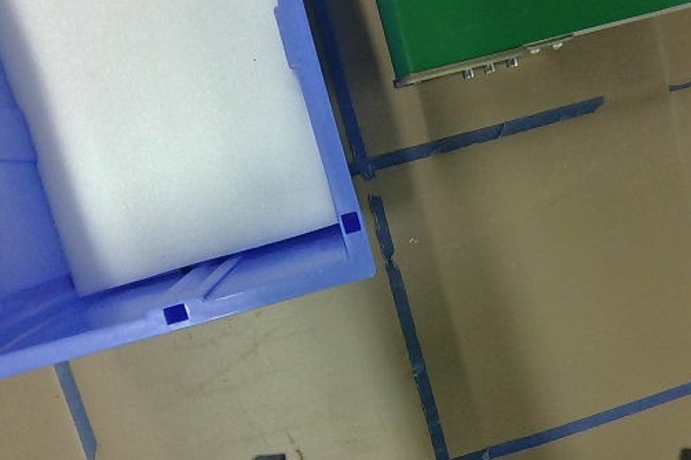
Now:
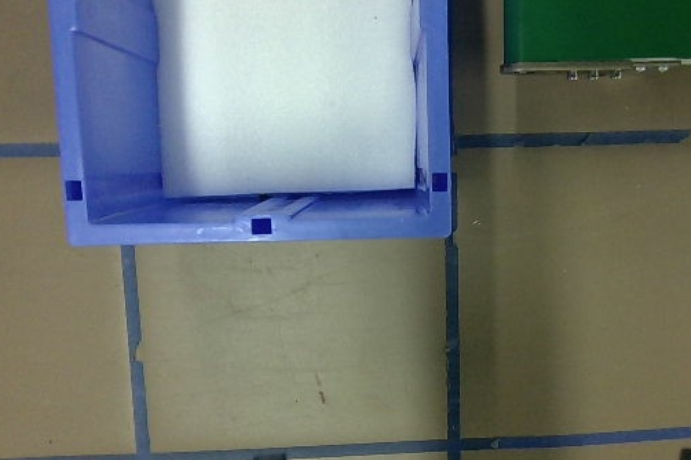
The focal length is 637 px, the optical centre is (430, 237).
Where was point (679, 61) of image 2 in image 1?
[571, 34]
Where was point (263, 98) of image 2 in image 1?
[157, 170]
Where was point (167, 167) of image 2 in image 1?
[74, 266]
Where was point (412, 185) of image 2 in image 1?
[335, 221]
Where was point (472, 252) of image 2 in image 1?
[416, 271]
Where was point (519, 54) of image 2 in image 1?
[408, 65]
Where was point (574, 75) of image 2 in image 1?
[470, 73]
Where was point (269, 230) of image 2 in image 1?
[185, 316]
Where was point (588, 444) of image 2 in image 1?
[578, 431]
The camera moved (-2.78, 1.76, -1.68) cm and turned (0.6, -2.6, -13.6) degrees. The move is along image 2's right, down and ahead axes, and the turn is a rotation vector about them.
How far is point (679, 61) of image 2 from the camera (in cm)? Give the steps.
Match in image 1: (571, 34)
Lens distortion: small
Corrected for the turn = (571, 34) rotated by (-0.6, 2.6, 13.6) degrees = (645, 81)
Parallax in x = 645 - 679 = -34 px
Pixels from centre = 645 - 430 = 215 px
Depth = (focal length * move right - pixels from centre * move ahead) / parallax = (637 * (-2.78) - 215 * (-1.68)) / (-34) = (-1770.86 - (-361.2)) / (-34) = -1409.66 / (-34) = 41.5 cm
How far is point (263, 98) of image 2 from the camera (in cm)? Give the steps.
Match in image 1: (157, 170)
Lens distortion: small
Corrected for the turn = (157, 170) rotated by (-0.6, 2.6, 13.6) degrees = (213, 120)
Parallax in x = 213 - 263 = -50 px
Pixels from centre = 213 - 430 = -217 px
Depth = (focal length * move right - pixels from centre * move ahead) / parallax = (637 * (-2.78) - (-217) * (-1.68)) / (-50) = (-1770.86 - 364.56) / (-50) = -2135.42 / (-50) = 42.7 cm
